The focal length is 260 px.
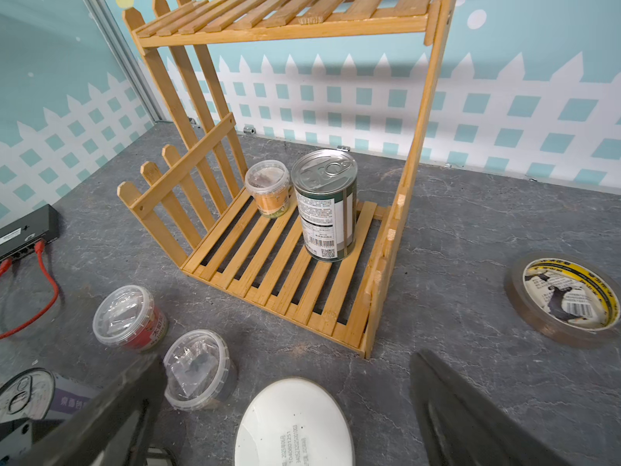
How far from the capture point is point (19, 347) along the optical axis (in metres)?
0.355

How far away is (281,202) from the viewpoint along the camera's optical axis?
416 mm

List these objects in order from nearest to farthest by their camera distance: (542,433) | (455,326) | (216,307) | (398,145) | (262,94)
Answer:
(542,433)
(455,326)
(216,307)
(398,145)
(262,94)

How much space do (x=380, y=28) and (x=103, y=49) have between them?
81.3 cm

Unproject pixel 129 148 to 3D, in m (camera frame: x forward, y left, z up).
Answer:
(0.680, 0.510, 0.220)

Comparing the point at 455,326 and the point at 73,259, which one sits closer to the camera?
the point at 455,326

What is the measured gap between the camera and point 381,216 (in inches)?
16.78

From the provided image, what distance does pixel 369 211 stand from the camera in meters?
0.425

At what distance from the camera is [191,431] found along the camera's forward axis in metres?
0.282

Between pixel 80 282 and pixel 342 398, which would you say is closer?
pixel 342 398

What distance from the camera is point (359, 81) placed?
495 millimetres

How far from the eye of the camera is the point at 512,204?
0.429 meters

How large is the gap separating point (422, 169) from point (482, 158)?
0.113m

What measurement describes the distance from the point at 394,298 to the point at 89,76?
857mm

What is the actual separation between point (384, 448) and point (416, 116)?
478 millimetres

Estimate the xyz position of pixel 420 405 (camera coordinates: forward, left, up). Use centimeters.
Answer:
(9.8, -3.8, -5.7)

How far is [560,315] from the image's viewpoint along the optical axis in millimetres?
317
